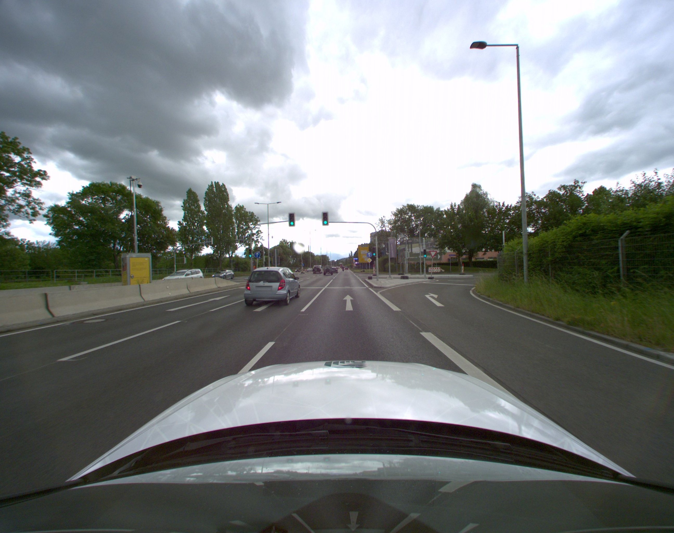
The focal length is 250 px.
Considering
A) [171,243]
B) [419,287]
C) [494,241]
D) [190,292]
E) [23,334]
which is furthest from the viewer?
[494,241]

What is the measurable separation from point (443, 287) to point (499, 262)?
4144 mm

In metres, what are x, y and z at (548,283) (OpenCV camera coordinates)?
(6.63, 0.58, 8.07)

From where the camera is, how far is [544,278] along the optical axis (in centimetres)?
966

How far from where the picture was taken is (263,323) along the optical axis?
710 cm

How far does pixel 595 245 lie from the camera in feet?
27.9

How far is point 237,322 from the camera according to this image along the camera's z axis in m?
7.15

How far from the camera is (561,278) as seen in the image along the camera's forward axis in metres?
9.40

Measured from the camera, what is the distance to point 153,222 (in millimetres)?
39018

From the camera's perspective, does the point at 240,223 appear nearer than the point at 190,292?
No

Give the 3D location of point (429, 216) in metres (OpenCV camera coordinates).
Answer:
(19.31, -10.50, 55.34)

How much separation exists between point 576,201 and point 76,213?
7148 centimetres

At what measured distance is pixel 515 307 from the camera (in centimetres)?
859

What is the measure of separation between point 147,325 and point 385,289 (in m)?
12.8

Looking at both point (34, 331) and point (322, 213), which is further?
point (322, 213)

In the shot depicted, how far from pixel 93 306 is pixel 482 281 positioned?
16639mm

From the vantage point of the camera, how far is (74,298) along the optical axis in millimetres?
8292

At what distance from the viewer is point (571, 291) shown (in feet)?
27.9

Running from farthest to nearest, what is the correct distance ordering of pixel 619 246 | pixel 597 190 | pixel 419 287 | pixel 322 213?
pixel 597 190, pixel 322 213, pixel 419 287, pixel 619 246

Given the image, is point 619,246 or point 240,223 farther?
point 240,223

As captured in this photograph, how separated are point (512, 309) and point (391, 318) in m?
4.61

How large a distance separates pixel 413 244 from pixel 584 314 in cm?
4563

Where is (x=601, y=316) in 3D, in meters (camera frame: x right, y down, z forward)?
(5.71, 1.12, 5.56)
